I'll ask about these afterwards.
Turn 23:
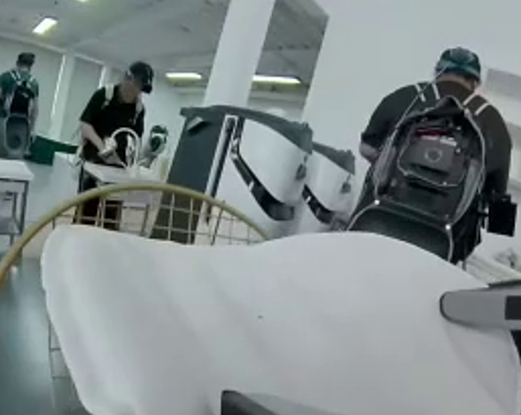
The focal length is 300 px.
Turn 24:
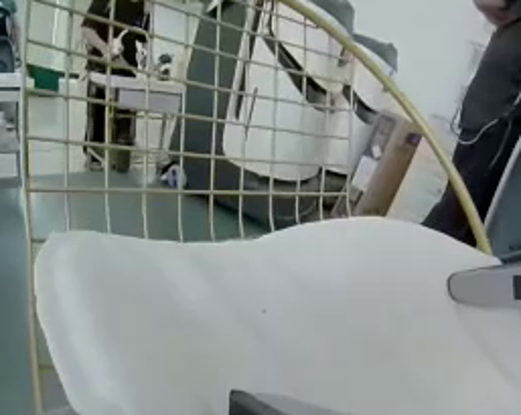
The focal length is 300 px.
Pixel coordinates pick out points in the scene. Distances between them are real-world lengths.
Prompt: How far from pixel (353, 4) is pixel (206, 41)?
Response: 146cm

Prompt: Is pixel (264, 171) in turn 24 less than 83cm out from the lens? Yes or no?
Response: no

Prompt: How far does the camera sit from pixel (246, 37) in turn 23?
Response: 209cm

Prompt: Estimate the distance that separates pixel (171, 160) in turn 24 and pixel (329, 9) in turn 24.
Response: 102cm

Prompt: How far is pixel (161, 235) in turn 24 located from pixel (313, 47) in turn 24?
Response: 98cm

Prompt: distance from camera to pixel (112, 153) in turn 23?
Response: 221cm

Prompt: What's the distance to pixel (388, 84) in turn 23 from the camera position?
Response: 230cm

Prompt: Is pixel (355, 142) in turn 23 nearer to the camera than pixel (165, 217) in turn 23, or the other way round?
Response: pixel (165, 217) in turn 23

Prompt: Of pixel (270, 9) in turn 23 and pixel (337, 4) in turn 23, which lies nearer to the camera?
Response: pixel (270, 9) in turn 23

